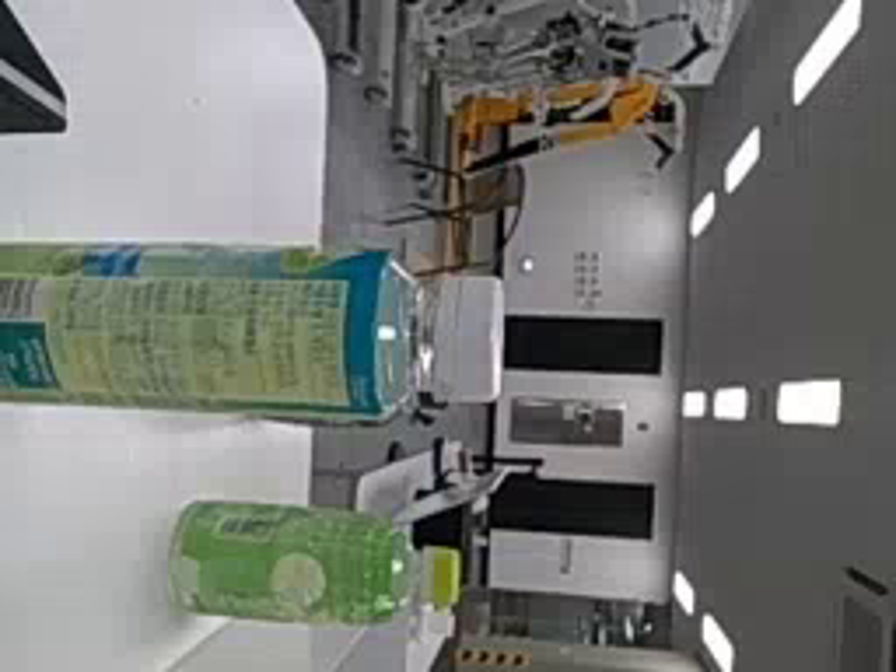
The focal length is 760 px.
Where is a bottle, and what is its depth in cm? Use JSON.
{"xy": [295, 334], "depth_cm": 22.7}
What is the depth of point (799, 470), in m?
5.09
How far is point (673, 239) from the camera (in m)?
8.22
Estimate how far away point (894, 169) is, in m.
4.03
